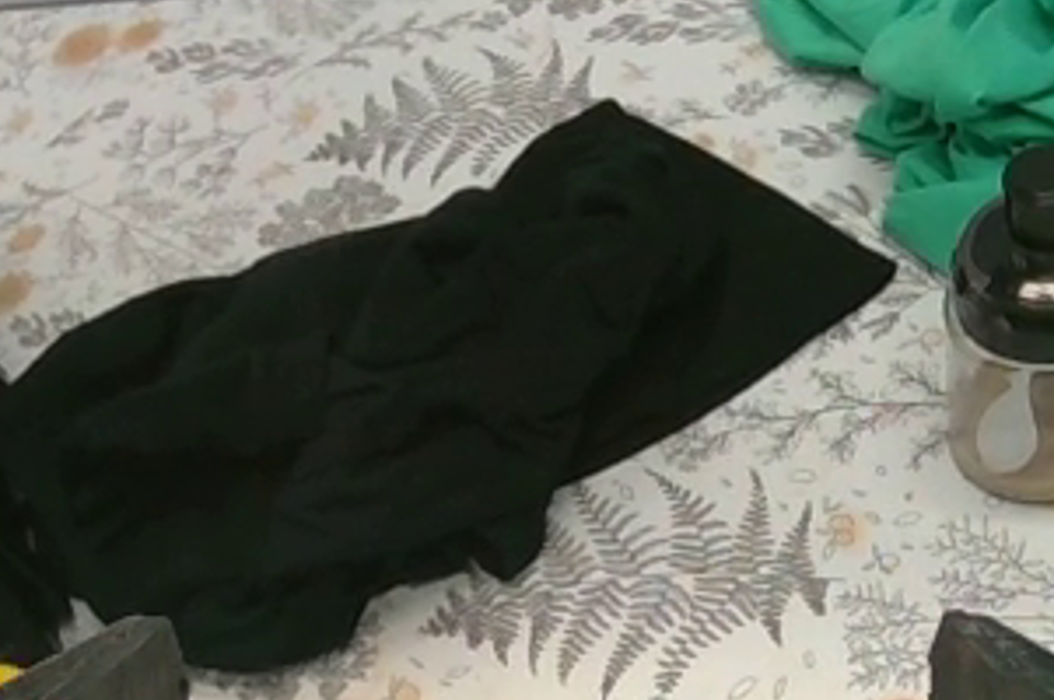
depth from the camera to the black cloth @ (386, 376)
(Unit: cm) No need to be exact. Around 53 cm
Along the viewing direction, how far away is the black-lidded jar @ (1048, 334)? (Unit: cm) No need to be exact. Around 43 cm
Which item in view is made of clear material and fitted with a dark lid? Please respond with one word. Bottle
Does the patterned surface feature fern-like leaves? Yes, the surface is printed with fern-like leaves.
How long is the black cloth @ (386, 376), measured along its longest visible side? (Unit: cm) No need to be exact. Around 36 cm
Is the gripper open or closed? The gripper is open.
